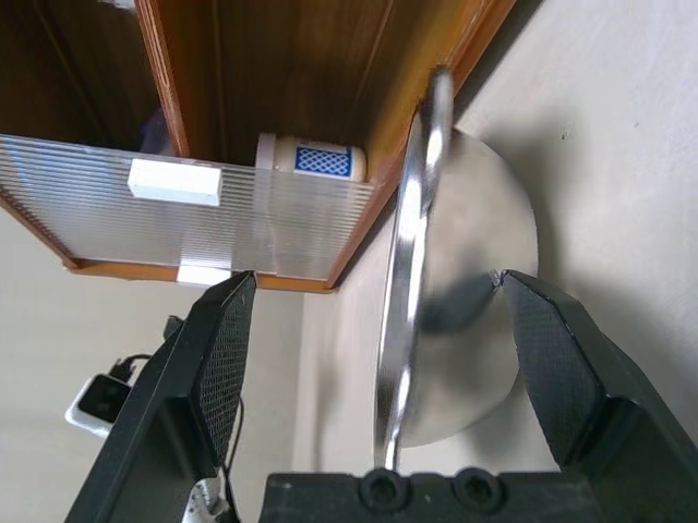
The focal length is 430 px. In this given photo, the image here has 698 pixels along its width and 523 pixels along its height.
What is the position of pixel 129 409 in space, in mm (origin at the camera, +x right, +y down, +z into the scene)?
(-33, 23, 66)

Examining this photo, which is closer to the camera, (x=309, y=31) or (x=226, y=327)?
(x=226, y=327)

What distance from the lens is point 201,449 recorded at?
2.85 inches

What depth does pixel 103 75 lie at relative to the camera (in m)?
0.443

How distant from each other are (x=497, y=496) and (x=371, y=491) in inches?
0.71

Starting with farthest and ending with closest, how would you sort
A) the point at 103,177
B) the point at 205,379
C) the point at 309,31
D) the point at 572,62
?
the point at 309,31 > the point at 103,177 > the point at 572,62 > the point at 205,379

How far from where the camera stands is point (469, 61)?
0.209 m

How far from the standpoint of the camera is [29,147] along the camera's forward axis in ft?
0.936

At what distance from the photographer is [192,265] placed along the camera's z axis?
0.483m

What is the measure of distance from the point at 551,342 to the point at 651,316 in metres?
0.045

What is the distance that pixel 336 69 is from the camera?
0.434m

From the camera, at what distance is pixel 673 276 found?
0.105 metres

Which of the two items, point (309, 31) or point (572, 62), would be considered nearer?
point (572, 62)

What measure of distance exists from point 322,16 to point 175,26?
0.596 feet

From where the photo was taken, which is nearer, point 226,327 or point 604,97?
point 226,327

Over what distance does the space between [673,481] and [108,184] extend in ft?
1.176

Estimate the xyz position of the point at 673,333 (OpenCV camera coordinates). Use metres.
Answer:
(0.080, 0.018, 0.104)

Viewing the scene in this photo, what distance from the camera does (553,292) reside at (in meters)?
0.092

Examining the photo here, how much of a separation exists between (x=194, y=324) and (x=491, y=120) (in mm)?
183

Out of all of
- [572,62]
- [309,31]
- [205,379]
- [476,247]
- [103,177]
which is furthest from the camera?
[309,31]

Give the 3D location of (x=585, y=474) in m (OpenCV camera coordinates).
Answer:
(0.042, 0.037, 0.074)

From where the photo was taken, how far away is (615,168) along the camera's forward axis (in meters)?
0.127
